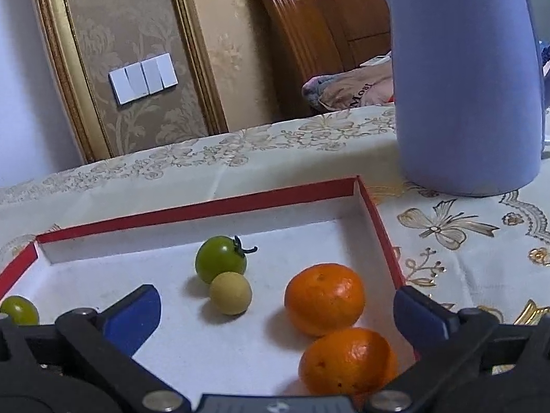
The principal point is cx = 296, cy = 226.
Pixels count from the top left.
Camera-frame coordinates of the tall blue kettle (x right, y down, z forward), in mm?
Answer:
159, -80, 278
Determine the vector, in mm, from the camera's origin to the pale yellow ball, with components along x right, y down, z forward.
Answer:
-29, 61, 234
